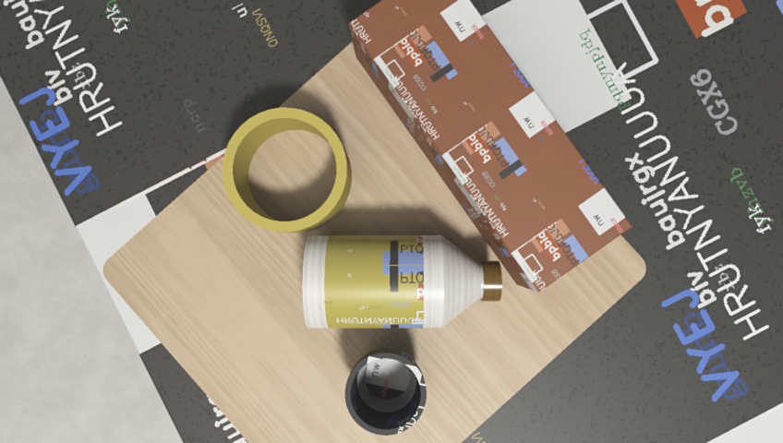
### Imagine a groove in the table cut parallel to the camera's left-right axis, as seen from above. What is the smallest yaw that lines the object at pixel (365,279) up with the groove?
0°

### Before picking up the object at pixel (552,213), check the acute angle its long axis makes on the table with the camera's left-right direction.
55°

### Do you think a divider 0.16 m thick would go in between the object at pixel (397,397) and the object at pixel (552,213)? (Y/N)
N

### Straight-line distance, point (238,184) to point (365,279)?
0.12 m

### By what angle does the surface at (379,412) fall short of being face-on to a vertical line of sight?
82°

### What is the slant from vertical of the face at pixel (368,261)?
63°

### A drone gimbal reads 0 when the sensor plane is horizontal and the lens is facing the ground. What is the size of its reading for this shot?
2°

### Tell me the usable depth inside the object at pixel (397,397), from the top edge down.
0.06 m

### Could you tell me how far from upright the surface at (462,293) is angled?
49°

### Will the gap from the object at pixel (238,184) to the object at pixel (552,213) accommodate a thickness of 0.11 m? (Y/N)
N

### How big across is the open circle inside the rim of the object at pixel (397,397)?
0.05 m

